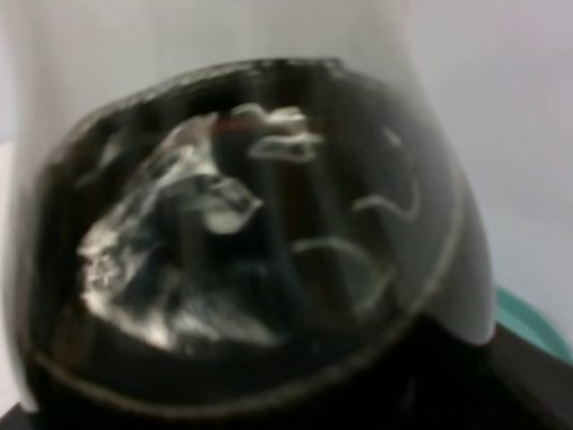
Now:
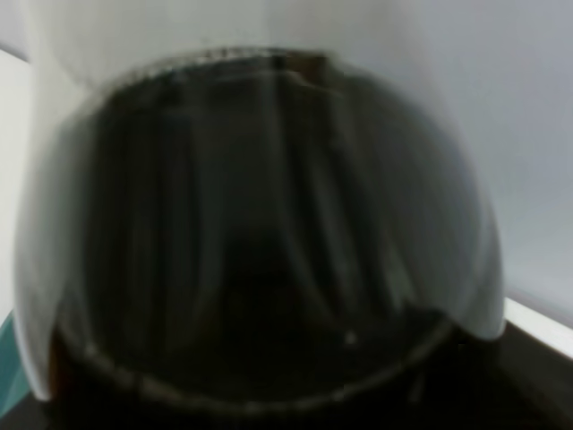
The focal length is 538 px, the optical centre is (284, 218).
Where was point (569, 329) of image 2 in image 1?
out of view
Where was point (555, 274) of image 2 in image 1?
out of view
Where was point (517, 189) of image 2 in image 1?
out of view
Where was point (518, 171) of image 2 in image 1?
out of view
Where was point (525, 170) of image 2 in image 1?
out of view
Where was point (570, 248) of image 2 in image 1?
out of view
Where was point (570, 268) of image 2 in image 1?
out of view
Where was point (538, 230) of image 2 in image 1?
out of view
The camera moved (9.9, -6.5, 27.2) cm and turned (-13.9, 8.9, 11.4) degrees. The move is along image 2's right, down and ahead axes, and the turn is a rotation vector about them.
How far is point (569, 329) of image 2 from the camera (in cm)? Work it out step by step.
In image 1: out of view, so can't triangulate
Depth ≈ 21.0 cm
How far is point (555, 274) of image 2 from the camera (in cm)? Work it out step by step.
In image 1: out of view, so can't triangulate
Depth ≈ 22.7 cm
